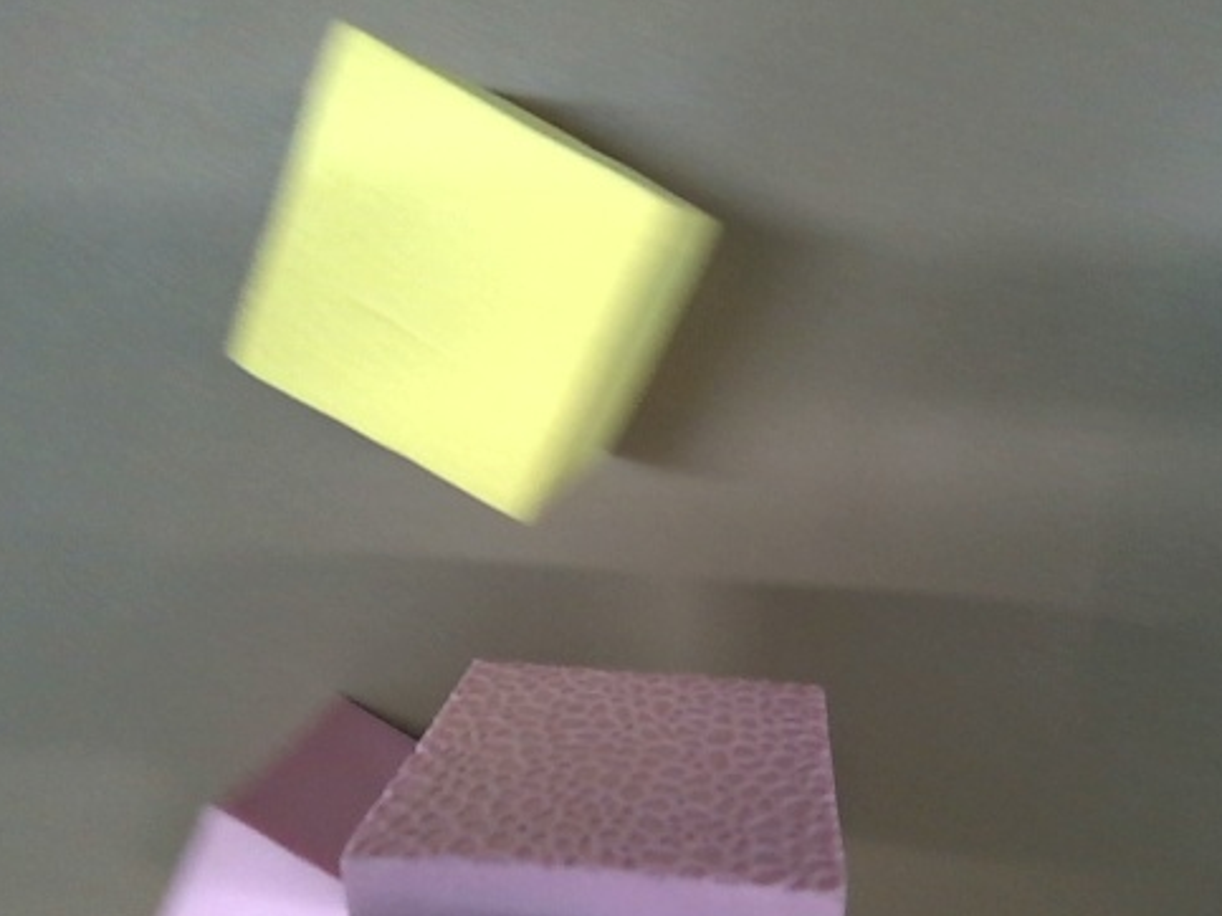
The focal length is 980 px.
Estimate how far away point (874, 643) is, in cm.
24.2
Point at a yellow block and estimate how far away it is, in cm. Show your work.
Pixel: (466, 289)
Edges: (373, 436), (532, 117)
Size in the image = √((532 - 373)² + (436 - 117)²) = 356 px
Real size ≈ 5.9 cm
Depth = focal length × real size / size in the image = 980 × 5.9 / 356 = 16.2 cm
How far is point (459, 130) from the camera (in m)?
0.154
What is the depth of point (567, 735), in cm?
14.5
